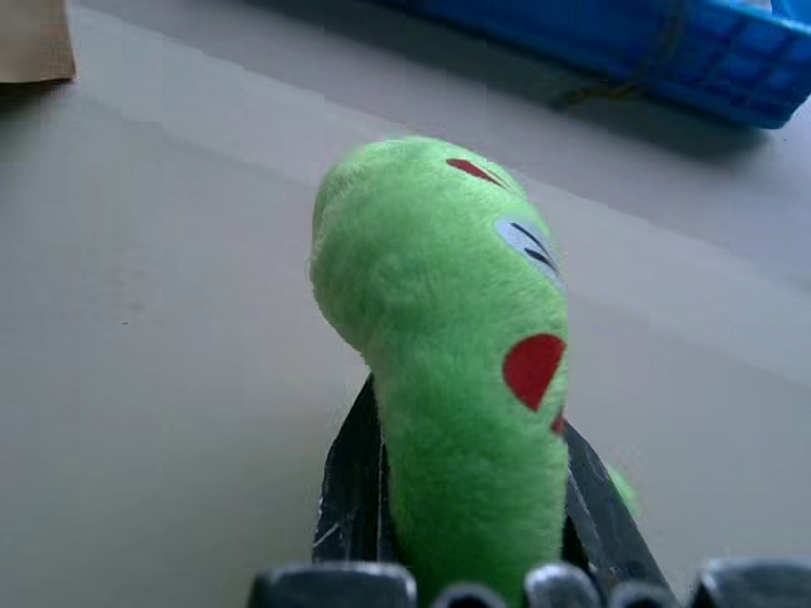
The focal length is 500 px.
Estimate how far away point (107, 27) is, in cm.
22.1
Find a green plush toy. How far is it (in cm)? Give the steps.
Position in the image: (435, 272)
Endpoints: (376, 397), (566, 335)
Apparent size = sqrt((566 - 376)**2 + (397 - 335)**2) = 200 px
Physical size ~ 2.5 cm
Distance = focal length * physical size / apparent size = 500 * 2.5 / 200 = 6.2 cm
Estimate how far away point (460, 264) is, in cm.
6.1
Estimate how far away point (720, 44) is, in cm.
25.3
